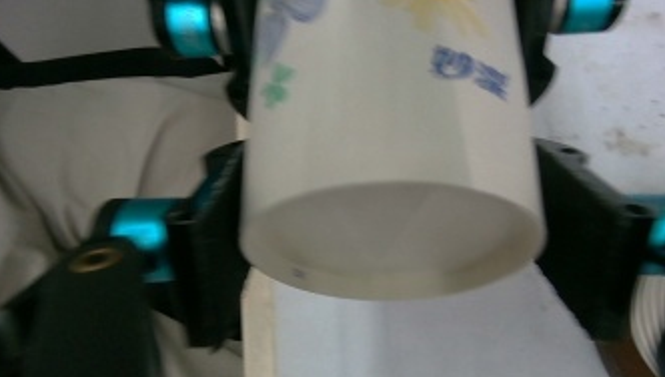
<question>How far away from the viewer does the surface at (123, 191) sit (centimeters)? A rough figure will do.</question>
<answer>38 cm.</answer>
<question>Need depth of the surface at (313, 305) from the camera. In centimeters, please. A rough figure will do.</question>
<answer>20 cm.</answer>
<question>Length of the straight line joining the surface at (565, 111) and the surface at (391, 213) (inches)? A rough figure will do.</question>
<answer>7 in.</answer>
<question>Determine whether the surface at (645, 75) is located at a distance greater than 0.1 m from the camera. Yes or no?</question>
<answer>Yes.</answer>
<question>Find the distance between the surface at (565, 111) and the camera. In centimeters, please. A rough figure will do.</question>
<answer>21 cm.</answer>
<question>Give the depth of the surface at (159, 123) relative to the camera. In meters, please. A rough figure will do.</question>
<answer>0.40 m.</answer>
